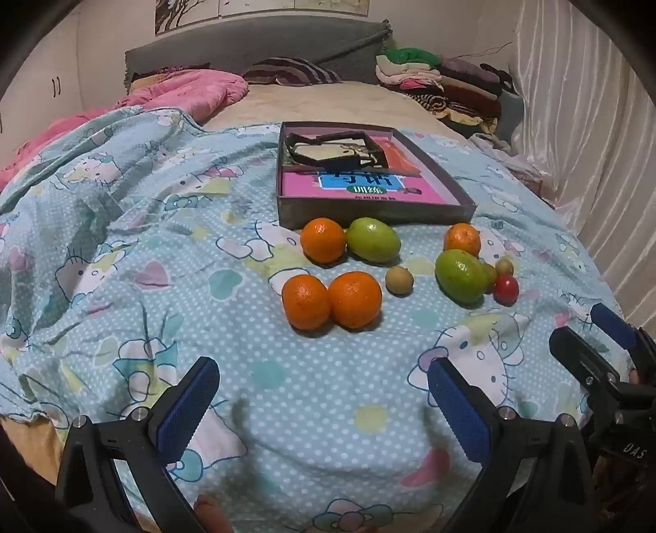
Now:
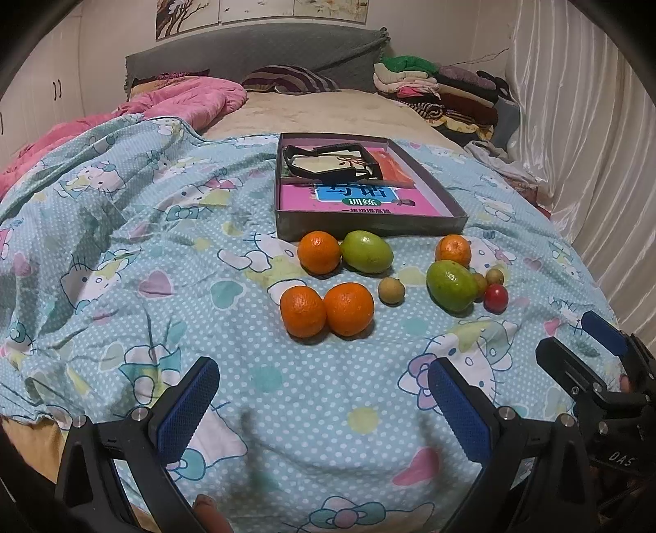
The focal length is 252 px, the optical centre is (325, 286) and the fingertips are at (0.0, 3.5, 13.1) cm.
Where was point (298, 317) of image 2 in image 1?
[301, 308]
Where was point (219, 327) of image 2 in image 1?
[217, 320]
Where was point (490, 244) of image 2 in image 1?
[498, 234]
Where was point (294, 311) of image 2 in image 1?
[297, 302]
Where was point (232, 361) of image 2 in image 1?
[231, 355]
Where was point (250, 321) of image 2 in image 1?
[250, 313]
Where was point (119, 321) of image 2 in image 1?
[114, 314]
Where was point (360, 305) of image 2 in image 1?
[367, 295]
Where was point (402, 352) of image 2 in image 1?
[412, 345]
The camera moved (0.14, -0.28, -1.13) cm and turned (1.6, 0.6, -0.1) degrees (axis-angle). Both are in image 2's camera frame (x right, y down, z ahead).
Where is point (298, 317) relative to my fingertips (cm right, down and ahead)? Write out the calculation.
In image 1: (301, 308)
Lens distortion: small
Without the rotation = (301, 308) rotated by (-1.6, -0.6, 0.1) degrees = (298, 315)
Disparity in y = 315 - 317 = -2 px, too small to triangulate
Depth ~ 16.8 cm
Right of the camera = (x - centre x) * depth / focal length = (298 - 325) * 16.8 / 252 = -1.8 cm
Down from the camera = (y - centre y) * depth / focal length = (317 - 286) * 16.8 / 252 = 2.1 cm
Offset = (right, down, depth) - fingertips = (-1.8, 2.1, 16.8) - (0.0, 3.5, 13.1) = (-1.8, -1.4, 3.7) cm
Would the fingertips close on that exact spot? no
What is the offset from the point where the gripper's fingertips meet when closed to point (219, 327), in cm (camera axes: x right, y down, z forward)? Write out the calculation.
In image 1: (217, 320)
Lens distortion: small
Without the rotation = (217, 320) rotated by (-1.6, -0.6, 0.1) degrees = (213, 327)
Disparity in x = 213 - 219 = -6 px, too small to triangulate
Depth ~ 16.5 cm
Right of the camera ~ -7.5 cm
Down from the camera ~ 2.9 cm
Offset = (right, down, depth) - fingertips = (-7.5, 2.9, 16.5) - (0.0, 3.5, 13.1) = (-7.5, -0.6, 3.4) cm
Would the fingertips close on that exact spot? no
